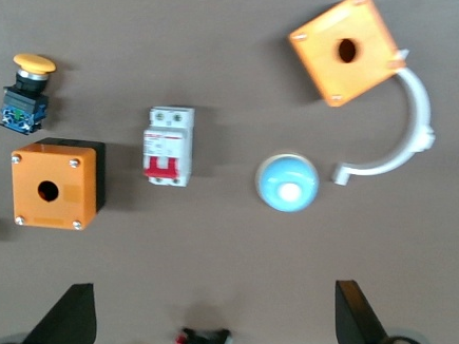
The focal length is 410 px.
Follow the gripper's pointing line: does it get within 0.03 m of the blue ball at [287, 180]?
no

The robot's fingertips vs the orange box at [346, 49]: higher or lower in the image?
lower

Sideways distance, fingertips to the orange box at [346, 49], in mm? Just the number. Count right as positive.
+107

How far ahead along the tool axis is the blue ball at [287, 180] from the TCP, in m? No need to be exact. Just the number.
0.25

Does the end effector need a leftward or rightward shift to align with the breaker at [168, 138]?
left

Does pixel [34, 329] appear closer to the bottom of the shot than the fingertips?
yes

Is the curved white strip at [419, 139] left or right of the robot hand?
right

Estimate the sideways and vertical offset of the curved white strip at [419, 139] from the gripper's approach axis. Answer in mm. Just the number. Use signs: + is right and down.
(+197, -31)

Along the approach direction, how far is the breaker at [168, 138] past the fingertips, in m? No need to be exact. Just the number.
0.23

